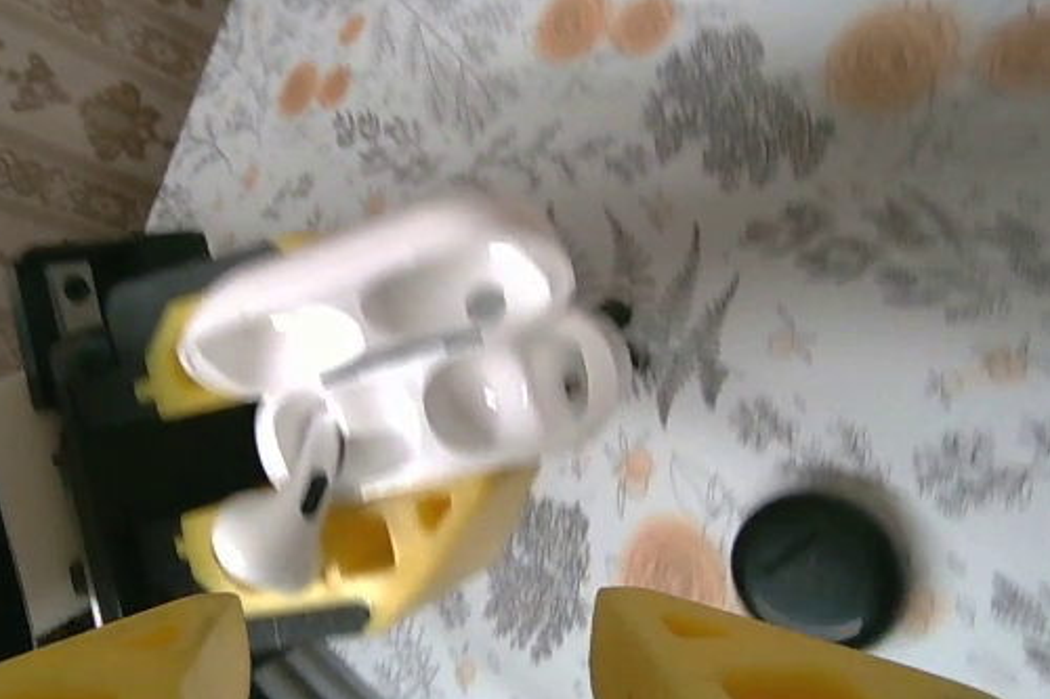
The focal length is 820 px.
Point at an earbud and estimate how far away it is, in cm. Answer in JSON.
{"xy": [269, 530], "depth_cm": 12.3}
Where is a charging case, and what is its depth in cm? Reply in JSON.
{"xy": [425, 326], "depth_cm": 11.7}
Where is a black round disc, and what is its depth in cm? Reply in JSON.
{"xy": [815, 567], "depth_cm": 24.2}
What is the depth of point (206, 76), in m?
0.642
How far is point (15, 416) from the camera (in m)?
0.168
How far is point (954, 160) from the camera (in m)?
0.257
